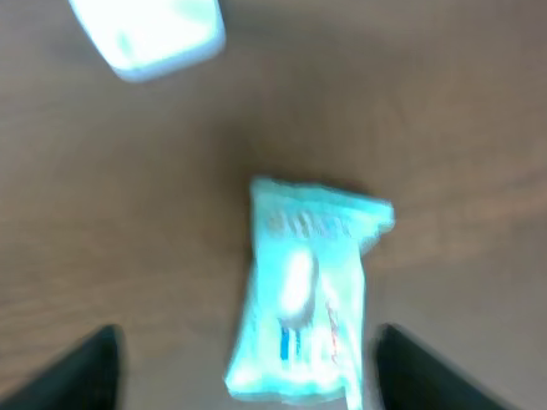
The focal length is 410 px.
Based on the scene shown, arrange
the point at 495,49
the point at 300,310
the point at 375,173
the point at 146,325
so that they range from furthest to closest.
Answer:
the point at 495,49
the point at 375,173
the point at 146,325
the point at 300,310

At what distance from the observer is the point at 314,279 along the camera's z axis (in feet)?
0.749

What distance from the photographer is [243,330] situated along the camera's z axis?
0.248 m

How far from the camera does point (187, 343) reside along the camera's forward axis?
248 mm

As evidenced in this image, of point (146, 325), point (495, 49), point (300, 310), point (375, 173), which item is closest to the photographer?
point (300, 310)

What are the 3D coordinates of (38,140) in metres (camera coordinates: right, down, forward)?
(-0.174, -0.048, 0.285)

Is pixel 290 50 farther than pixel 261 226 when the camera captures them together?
Yes

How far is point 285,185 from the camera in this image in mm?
271

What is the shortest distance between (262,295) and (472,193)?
15.1cm

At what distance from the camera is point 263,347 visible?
21.5 cm

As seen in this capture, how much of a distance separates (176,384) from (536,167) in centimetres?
26.5

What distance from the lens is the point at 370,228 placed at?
0.793 ft

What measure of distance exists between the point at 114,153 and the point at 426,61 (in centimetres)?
23.0

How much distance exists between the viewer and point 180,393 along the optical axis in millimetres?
241

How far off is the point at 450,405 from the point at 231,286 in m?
0.199

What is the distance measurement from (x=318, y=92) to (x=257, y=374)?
188mm

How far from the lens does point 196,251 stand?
26.2 centimetres

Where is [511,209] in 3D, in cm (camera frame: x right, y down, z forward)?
(14.8, 0.3, 26.3)

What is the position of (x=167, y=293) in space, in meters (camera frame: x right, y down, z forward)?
(-0.068, 0.057, 0.255)

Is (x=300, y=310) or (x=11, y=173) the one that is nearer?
(x=300, y=310)

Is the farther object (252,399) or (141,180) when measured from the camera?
(141,180)

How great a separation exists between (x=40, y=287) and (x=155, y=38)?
0.186 m

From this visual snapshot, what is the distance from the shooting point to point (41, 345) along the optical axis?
0.819ft
